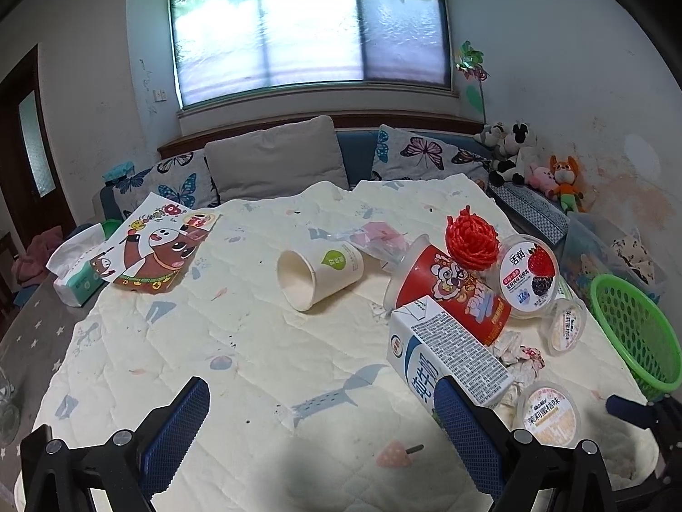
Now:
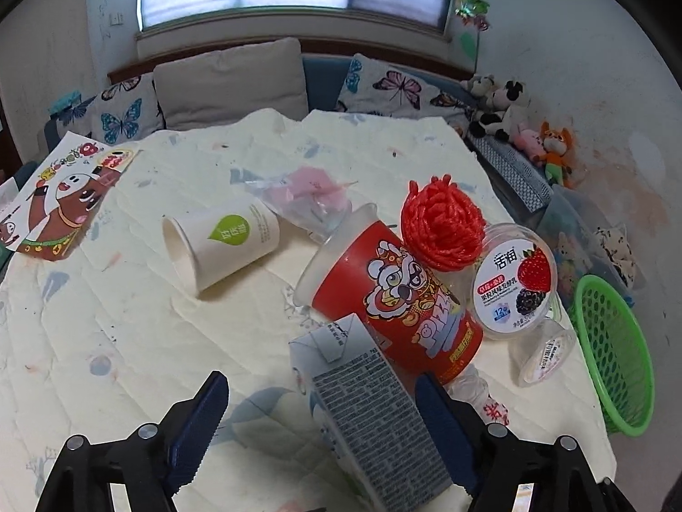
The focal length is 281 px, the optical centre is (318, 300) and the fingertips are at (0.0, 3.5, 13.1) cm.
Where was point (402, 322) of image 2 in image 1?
[457, 300]
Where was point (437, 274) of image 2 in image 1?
[473, 272]
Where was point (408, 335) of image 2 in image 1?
[462, 308]
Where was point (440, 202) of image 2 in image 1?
[465, 221]
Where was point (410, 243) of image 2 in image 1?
[453, 253]
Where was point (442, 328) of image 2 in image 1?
[483, 301]
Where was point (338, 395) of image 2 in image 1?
[427, 335]
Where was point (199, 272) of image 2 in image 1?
[316, 287]
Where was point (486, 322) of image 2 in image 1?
[513, 304]
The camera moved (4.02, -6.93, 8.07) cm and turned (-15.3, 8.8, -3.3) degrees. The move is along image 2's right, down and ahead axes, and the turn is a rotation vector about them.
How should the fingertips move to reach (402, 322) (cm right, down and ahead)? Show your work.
Same point in image 1: (457, 300)
Lens distortion: small
With the camera's turn undone = (457, 300) rotated by (15.3, -8.8, 3.3) degrees = (412, 232)
Parallax in y = 232 − 322 = -90 px
Pixels from centre = 232 − 300 = -68 px
Depth = (focal length × move down − pixels from centre × move ahead) / parallax = (281 × (-6.93) − (-68) × 8.07) / (-90) = (-1947.33 − (-548.76)) / (-90) = -1398.57 / (-90) = 15.5 cm
Right of the camera ≈ 4.8 cm
Down from the camera ≈ 1.3 cm
Offset = (right, down, depth) − fingertips = (4.8, 1.3, 15.5) − (0.0, 3.5, 13.1) = (4.8, -2.2, 2.4) cm
Would closing now pinch that exact spot? no
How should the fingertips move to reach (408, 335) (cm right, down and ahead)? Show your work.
Same point in image 1: (462, 308)
Lens distortion: noticeable, but triangulation still works here
With the camera's turn undone = (462, 308) rotated by (15.3, -8.8, 3.3) degrees = (415, 240)
Parallax in y = 240 − 335 = -95 px
Pixels from centre = 240 − 300 = -60 px
Depth = (focal length × move down − pixels from centre × move ahead) / parallax = (281 × (-6.93) − (-60) × 8.07) / (-95) = (-1947.33 − (-484.2)) / (-95) = -1463.13 / (-95) = 15.4 cm
Right of the camera ≈ 5.2 cm
Down from the camera ≈ 2.0 cm
Offset = (right, down, depth) − fingertips = (5.2, 2.0, 15.4) − (0.0, 3.5, 13.1) = (5.2, -1.5, 2.3) cm
Would closing now pinch that exact spot? no
